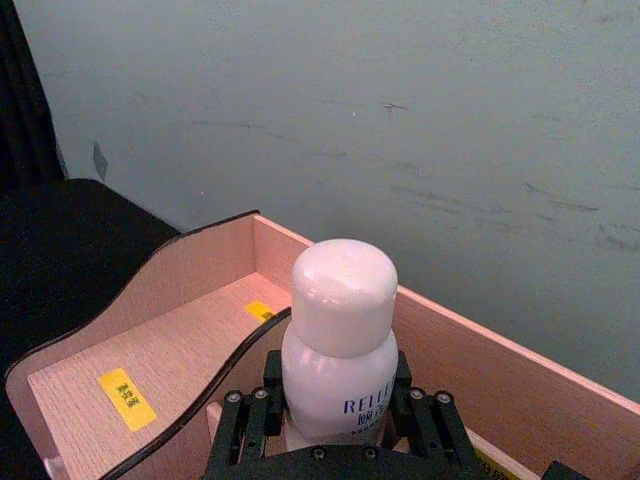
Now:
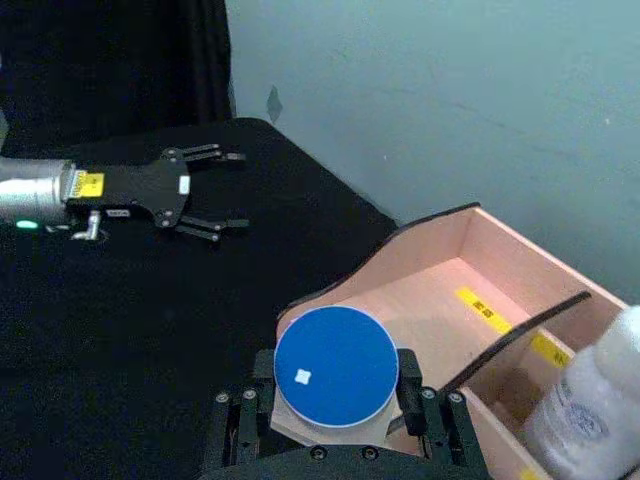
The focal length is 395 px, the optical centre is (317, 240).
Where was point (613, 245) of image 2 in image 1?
[393, 232]
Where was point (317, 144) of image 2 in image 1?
[144, 194]
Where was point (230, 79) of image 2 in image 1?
[56, 142]
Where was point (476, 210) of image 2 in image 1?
[255, 217]
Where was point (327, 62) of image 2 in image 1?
[134, 107]
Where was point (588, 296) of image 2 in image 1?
hidden
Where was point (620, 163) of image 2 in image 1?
[375, 152]
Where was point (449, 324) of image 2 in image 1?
[230, 341]
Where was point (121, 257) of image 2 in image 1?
out of view
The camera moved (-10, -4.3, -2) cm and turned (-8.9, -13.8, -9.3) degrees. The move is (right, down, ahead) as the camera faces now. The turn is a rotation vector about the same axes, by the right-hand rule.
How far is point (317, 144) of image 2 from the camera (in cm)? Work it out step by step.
In image 1: (144, 194)
Lens distortion: small
With the camera's turn undone = (144, 194) rotated by (8.9, 13.8, 9.3) degrees = (258, 116)
Parallax in x = 258 - 317 = -59 px
Pixels from centre = 258 - 317 = -59 px
Depth = (focal length * move right - pixels from centre * move ahead) / parallax = (395 * (-10) - (-59) * (-2)) / (-59) = (-3950 - 118) / (-59) = -4068 / (-59) = 68.9 cm
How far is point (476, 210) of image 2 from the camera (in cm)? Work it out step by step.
In image 1: (255, 217)
Lens distortion: small
With the camera's turn undone = (255, 217) rotated by (8.9, 13.8, 9.3) degrees = (360, 153)
Parallax in x = 360 - 476 = -116 px
Pixels from centre = 360 - 317 = 43 px
Depth = (focal length * move right - pixels from centre * move ahead) / parallax = (395 * (-10) - 43 * (-2)) / (-116) = (-3950 - (-86)) / (-116) = -3864 / (-116) = 33.3 cm
